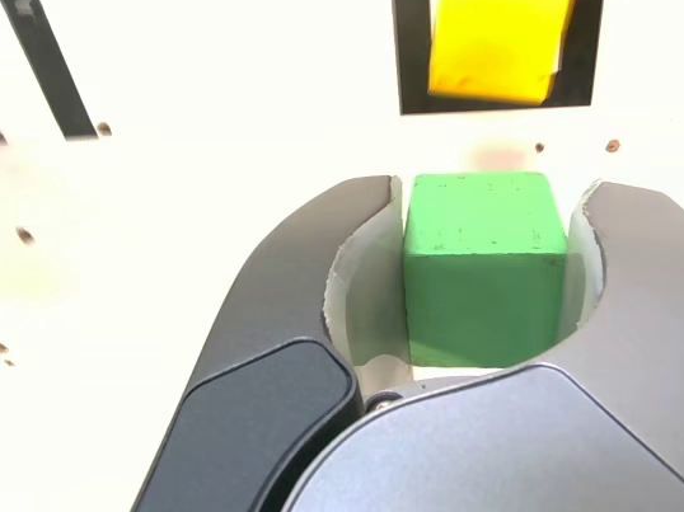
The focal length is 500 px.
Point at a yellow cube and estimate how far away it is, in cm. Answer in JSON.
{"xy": [502, 12], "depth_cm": 15.6}
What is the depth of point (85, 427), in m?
0.414
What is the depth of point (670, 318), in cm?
6.7
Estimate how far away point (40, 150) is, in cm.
28.2
